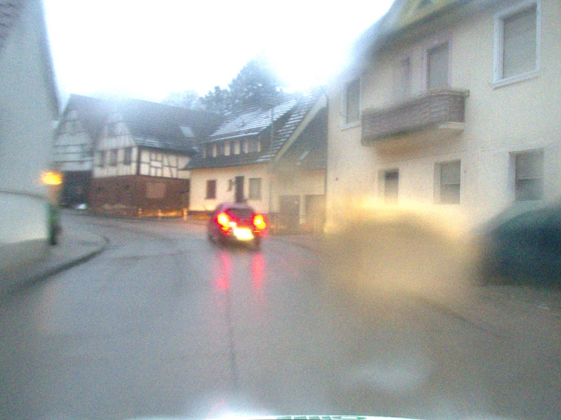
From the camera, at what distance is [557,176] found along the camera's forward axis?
12786 mm

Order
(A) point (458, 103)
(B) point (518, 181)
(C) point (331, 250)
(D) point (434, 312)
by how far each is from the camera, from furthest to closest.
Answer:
(C) point (331, 250), (A) point (458, 103), (B) point (518, 181), (D) point (434, 312)

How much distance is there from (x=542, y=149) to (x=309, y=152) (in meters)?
20.7

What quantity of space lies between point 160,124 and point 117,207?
7.16 m

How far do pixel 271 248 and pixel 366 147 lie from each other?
15.9ft

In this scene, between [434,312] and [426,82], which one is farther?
[426,82]

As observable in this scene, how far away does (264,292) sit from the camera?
9951 millimetres

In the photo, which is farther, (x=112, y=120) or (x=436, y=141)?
(x=112, y=120)

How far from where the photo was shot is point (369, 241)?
2006cm

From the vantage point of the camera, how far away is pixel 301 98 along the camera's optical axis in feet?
124

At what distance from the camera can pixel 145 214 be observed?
141 feet

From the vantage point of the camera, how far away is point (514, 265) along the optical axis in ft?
35.5

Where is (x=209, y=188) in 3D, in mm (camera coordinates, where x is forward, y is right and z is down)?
(41589, -5210, -1519)

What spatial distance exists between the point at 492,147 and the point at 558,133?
2.02 m

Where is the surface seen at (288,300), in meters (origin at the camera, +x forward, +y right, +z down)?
(9.18, 0.14, 1.40)

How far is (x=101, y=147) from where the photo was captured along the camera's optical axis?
46403 mm

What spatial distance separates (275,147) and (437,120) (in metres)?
20.4

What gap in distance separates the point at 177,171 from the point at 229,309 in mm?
37891

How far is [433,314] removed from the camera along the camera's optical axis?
8.58 meters

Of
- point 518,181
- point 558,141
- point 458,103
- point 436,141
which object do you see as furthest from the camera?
point 436,141

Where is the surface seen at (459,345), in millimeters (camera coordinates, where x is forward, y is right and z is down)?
(6511, 2069, 1496)

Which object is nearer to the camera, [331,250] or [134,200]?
[331,250]

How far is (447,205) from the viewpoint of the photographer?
642 inches
